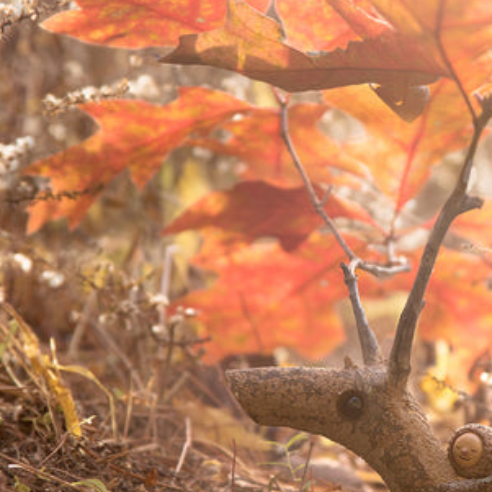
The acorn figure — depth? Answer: 50.0 cm.
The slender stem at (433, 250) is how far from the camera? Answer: 50.2 cm.
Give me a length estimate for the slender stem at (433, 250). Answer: 11.1 cm.
